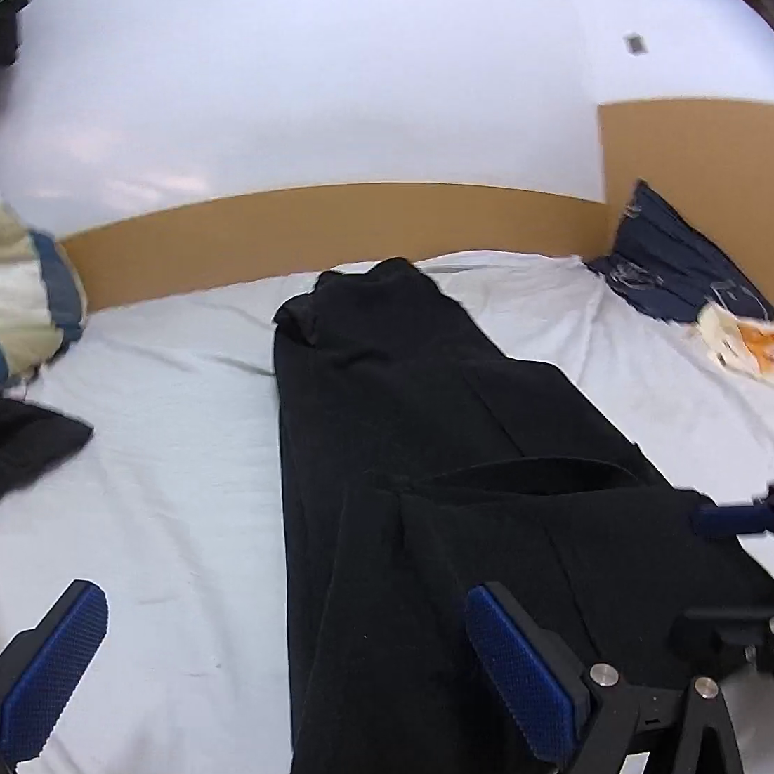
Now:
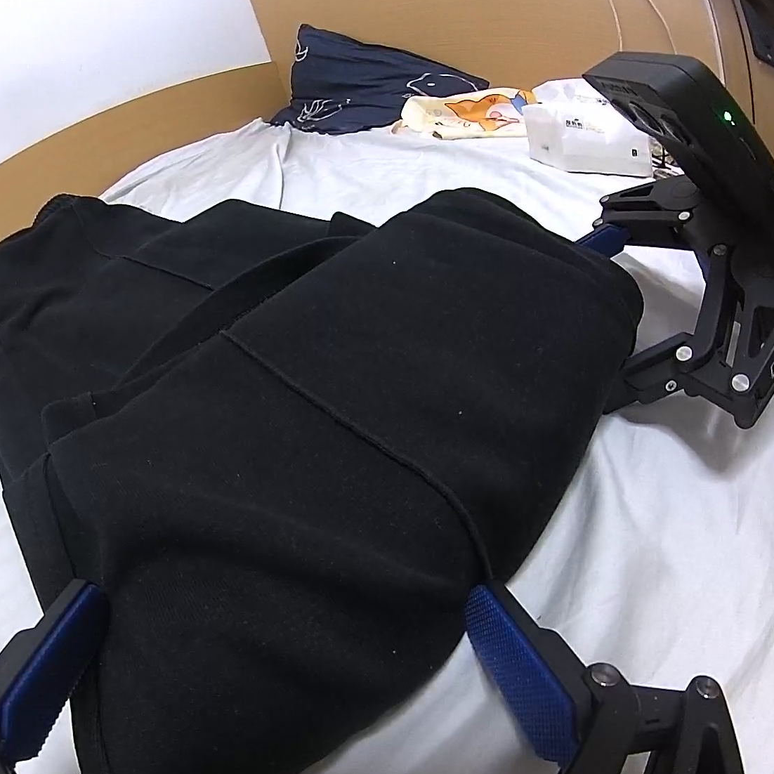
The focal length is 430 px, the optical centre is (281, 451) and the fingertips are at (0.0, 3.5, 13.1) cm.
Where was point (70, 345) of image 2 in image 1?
[379, 411]
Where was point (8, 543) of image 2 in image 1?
[266, 538]
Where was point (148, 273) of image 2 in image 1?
[469, 395]
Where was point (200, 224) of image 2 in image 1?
[523, 374]
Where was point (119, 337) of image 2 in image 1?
[425, 433]
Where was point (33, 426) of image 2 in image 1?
[329, 464]
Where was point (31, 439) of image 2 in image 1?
[325, 474]
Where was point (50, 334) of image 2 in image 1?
[362, 388]
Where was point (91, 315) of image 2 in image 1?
[406, 396]
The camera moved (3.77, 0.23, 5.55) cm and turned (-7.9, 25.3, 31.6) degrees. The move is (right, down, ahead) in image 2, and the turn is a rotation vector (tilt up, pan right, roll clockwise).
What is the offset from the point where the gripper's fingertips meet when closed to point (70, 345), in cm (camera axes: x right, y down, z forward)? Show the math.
In image 1: (379, 411)
Lens distortion: too large to triangulate
Depth ≈ 22.5 cm
Right of the camera ≈ -12.4 cm
Down from the camera ≈ -6.2 cm
Offset = (right, down, depth) − fingertips = (-12.4, -6.2, 22.5) − (0.0, 3.5, 13.1) = (-12.4, -9.7, 9.4) cm
Between the fingers? no
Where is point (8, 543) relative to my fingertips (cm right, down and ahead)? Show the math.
In image 1: (266, 538)
Lens distortion: too large to triangulate
Depth ≈ 16.0 cm
Right of the camera ≈ -12.2 cm
Down from the camera ≈ 4.1 cm
Offset = (right, down, depth) − fingertips = (-12.2, 4.1, 16.0) − (0.0, 3.5, 13.1) = (-12.2, 0.6, 2.9) cm
Between the fingers? no
